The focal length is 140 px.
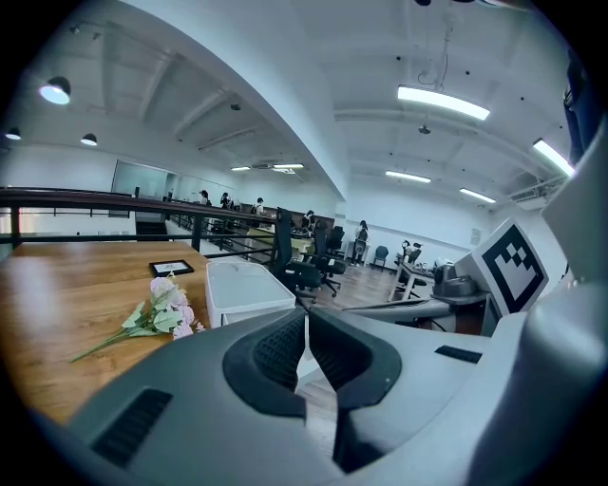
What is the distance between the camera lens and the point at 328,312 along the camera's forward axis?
9.0cm

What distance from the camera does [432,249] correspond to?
390.4cm

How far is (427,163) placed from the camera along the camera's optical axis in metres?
2.981

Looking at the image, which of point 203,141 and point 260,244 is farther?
point 203,141

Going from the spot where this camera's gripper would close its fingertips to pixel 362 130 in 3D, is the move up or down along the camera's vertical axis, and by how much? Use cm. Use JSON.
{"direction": "up", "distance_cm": 265.5}

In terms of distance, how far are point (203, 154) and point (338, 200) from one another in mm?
5447

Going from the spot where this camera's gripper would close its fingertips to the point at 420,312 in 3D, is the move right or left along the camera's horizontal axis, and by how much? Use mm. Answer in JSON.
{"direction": "right", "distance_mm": 76}

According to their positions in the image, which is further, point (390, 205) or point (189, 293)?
point (390, 205)

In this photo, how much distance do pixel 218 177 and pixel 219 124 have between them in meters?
2.495

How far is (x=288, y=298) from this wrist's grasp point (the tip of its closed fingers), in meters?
0.256

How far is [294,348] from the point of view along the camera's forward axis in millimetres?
83

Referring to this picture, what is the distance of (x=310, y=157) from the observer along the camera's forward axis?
2209mm

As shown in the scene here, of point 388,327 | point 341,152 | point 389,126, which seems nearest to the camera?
point 388,327

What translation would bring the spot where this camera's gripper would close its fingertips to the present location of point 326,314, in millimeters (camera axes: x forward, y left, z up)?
(-22, -5, 6)

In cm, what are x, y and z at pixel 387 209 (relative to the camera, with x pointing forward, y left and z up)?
(449.2, -276.5, 113.9)

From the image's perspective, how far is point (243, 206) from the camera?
17.490 feet

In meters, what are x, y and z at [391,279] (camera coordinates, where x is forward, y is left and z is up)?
(3.670, -2.425, -1.060)

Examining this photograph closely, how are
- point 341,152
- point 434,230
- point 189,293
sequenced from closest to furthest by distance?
point 189,293 < point 341,152 < point 434,230

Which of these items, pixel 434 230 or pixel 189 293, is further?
pixel 434 230

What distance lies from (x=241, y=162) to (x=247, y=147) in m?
1.315

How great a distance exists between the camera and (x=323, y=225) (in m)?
2.438

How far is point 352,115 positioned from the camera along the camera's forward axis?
2329 millimetres

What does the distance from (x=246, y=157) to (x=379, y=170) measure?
4879mm

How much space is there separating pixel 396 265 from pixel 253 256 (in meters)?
4.453

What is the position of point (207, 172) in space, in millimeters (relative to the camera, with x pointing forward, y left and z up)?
(4600, 3827, 2724)

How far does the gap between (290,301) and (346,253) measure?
4.862m

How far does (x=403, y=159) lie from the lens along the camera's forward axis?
328.9cm
